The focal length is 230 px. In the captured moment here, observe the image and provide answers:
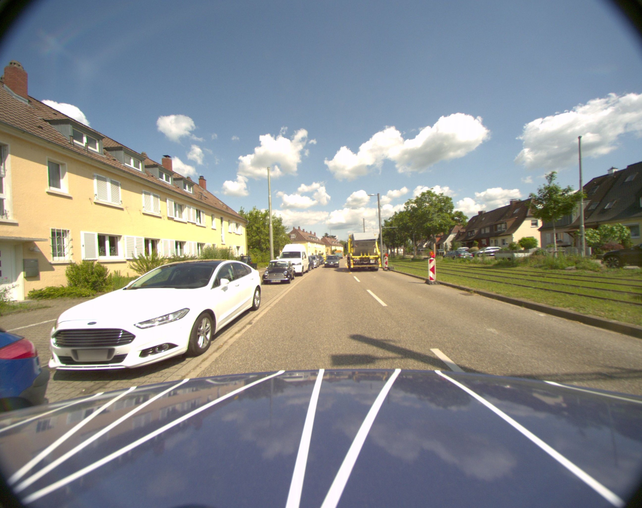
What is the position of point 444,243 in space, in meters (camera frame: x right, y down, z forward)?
(35.59, -3.66, 65.58)

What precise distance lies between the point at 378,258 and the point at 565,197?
1332 cm

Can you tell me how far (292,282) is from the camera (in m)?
13.6

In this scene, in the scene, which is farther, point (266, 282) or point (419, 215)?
point (419, 215)

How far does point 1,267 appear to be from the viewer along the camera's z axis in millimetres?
7989

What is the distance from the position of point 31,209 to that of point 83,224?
184 centimetres

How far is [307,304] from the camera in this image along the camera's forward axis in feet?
25.1

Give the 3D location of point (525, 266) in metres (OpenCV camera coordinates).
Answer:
(14.61, 0.71, 16.18)

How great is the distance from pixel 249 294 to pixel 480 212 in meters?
62.2

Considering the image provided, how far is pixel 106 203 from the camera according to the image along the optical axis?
1152 centimetres

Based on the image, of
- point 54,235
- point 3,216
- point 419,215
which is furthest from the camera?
point 419,215

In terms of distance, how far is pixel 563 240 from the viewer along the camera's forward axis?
1111 inches

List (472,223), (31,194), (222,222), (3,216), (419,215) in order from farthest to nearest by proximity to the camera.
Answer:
(472,223) → (419,215) → (222,222) → (31,194) → (3,216)

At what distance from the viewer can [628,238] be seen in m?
22.0

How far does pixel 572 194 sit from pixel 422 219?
22596 mm

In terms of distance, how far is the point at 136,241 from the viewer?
43.4 feet

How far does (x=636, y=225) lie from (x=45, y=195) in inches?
1698

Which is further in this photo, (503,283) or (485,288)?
(503,283)

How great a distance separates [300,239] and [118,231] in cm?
5834

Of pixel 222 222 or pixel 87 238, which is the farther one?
pixel 222 222

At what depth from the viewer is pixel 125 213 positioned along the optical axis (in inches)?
498

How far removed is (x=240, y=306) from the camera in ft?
17.1

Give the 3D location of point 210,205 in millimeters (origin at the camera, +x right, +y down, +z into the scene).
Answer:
(-10985, -5046, 22254)
